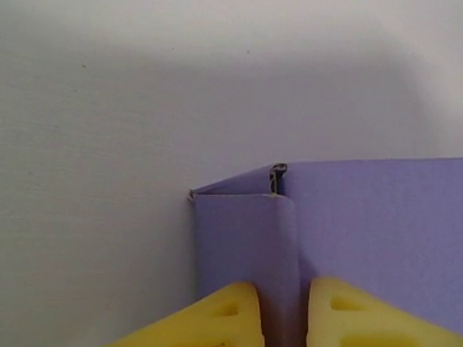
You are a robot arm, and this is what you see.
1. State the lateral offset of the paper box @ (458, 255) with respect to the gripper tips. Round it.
right: 4 cm
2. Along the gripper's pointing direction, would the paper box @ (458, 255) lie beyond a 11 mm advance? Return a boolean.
true
